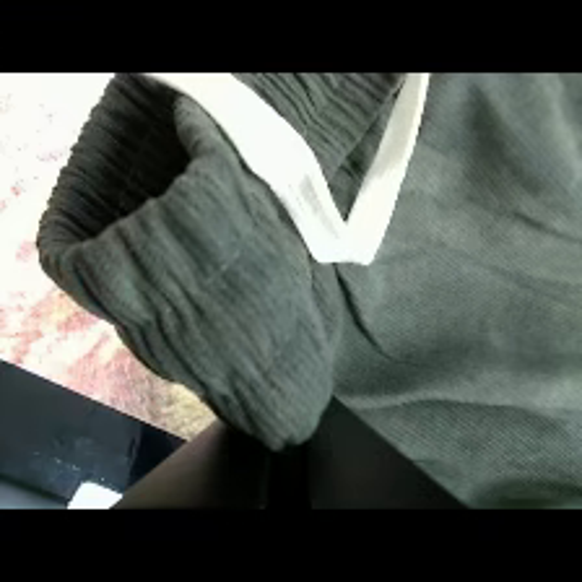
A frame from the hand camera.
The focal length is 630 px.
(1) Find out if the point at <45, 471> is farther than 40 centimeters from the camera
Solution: No
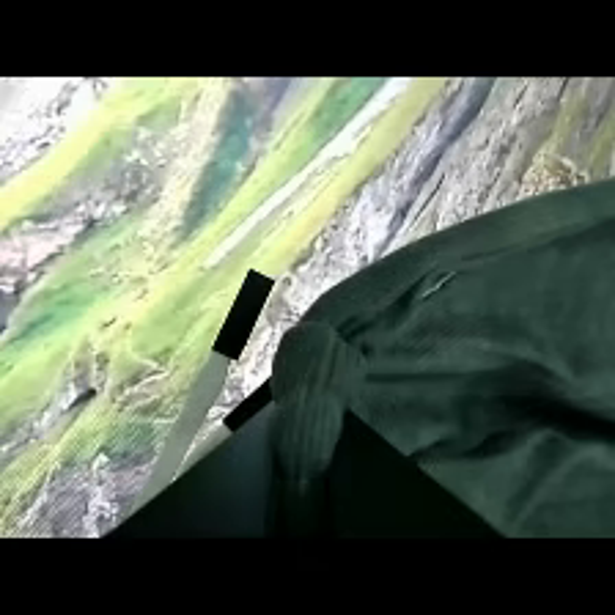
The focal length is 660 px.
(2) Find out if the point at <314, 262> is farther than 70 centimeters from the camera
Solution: No
